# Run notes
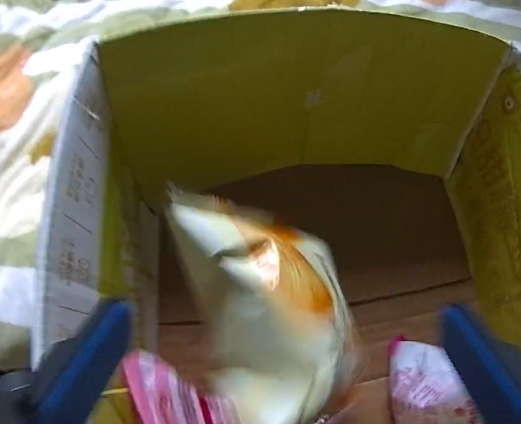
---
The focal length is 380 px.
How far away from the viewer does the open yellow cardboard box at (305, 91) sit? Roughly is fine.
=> Its depth is about 8 in.
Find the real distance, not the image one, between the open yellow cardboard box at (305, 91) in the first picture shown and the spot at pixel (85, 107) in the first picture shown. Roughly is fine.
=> It comes to 5 in.
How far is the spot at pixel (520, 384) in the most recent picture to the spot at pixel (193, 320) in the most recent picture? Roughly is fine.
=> Looks like 7 in.
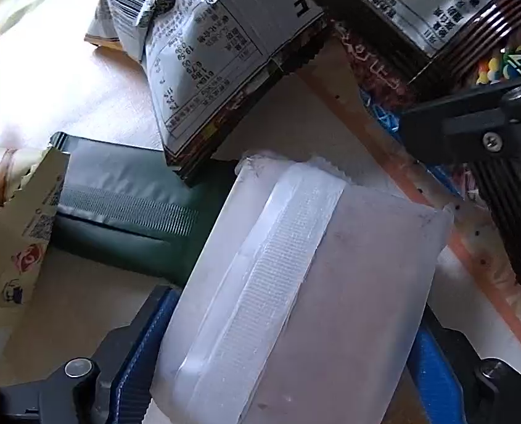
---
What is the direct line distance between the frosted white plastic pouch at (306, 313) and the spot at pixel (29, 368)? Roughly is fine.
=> Just about 4 in.
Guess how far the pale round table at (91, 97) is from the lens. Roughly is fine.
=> Its depth is about 6 in.
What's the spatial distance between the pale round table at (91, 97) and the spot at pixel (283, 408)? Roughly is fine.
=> About 6 in apart.
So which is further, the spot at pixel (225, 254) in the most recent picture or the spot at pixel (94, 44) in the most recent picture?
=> That would be the spot at pixel (94, 44) in the most recent picture.
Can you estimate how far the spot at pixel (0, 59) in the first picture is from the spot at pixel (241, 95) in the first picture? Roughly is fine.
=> Close to 24 in.
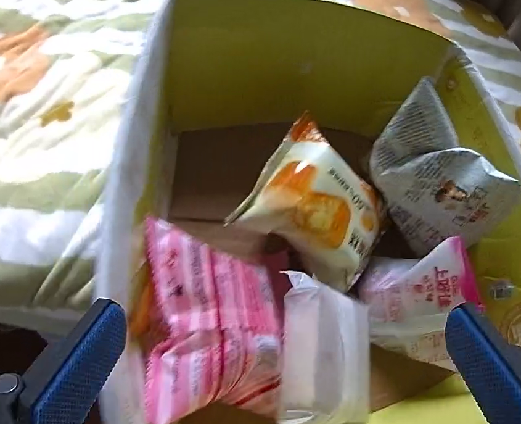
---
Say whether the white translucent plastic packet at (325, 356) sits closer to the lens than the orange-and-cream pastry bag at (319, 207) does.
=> Yes.
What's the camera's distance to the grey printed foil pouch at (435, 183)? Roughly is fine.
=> The camera is 9 in from the grey printed foil pouch at (435, 183).
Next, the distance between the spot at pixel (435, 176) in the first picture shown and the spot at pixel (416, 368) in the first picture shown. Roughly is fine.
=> Somewhere around 6 in.
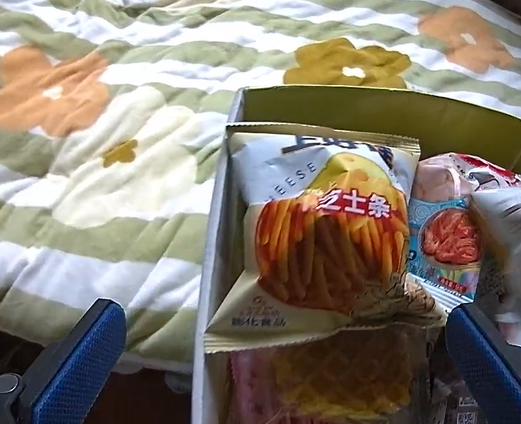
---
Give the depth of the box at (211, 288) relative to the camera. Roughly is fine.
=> Estimated at 7 in.
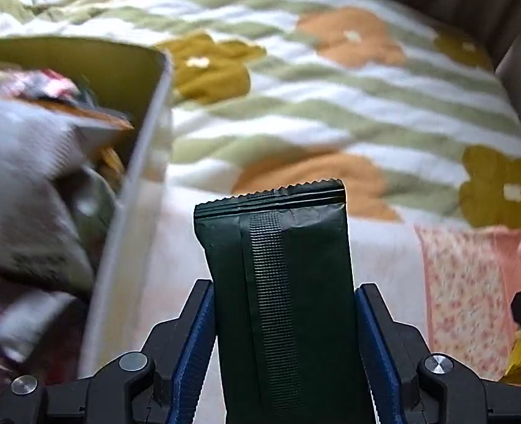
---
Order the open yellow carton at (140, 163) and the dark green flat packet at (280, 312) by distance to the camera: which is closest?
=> Looks like the dark green flat packet.
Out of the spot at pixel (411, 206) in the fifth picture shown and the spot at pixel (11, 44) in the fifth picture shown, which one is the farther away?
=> Probably the spot at pixel (411, 206) in the fifth picture shown.
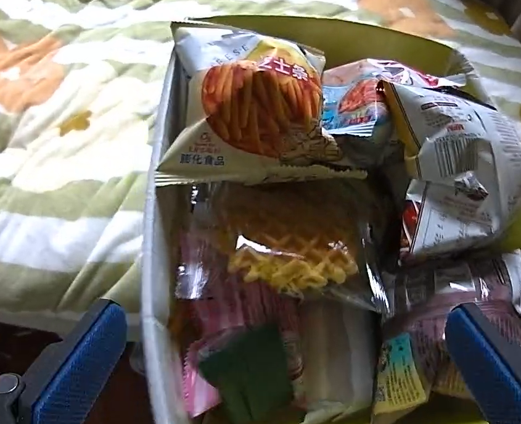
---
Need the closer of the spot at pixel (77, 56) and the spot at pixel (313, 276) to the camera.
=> The spot at pixel (313, 276) is nearer.
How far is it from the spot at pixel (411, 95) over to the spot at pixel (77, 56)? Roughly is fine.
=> approx 25 in
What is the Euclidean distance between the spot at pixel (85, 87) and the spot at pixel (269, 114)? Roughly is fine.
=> 21 in
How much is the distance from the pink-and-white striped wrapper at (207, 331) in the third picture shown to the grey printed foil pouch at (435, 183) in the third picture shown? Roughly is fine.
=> About 7 in apart.
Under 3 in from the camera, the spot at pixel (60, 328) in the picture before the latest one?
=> No.
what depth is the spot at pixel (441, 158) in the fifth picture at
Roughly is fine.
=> It's roughly 27 in from the lens.
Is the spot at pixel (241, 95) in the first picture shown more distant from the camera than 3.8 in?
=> Yes.
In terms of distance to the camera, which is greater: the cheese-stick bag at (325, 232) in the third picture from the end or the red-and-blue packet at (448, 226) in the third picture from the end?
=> The red-and-blue packet.
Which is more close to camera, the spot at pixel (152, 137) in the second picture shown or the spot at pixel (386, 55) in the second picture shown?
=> It's the spot at pixel (386, 55) in the second picture shown.
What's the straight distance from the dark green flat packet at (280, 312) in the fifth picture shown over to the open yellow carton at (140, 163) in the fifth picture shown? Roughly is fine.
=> Somewhere around 6 in.
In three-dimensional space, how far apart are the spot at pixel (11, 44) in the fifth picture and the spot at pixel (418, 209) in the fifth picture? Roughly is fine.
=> My estimate is 25 in.
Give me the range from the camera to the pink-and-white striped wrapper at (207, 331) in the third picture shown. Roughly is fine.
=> That's 7 in.
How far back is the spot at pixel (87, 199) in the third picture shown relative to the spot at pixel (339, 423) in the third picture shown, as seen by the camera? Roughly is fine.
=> Roughly 10 in farther from the camera.
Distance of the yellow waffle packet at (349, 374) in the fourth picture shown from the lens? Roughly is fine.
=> 7 in.
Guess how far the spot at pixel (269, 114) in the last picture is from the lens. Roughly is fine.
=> Its depth is about 7 in.
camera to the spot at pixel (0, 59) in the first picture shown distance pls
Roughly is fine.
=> About 21 in from the camera.
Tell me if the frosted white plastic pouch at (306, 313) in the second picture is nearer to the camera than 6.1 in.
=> Yes.
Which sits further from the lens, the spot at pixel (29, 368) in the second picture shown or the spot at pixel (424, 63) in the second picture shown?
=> That's the spot at pixel (29, 368) in the second picture shown.
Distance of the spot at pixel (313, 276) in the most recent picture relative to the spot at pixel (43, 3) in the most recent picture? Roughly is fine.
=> 33 in or so.
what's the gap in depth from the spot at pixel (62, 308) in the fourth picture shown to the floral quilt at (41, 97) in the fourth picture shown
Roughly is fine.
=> It's 6 in deeper.
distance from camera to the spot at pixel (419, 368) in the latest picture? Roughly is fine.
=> It's roughly 7 in from the lens.
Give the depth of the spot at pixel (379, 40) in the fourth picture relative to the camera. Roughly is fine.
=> Around 29 in.
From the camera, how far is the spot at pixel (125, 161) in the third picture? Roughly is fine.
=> The spot at pixel (125, 161) in the third picture sits about 7 in away.
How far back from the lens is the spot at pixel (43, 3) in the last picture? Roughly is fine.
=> Around 26 in.
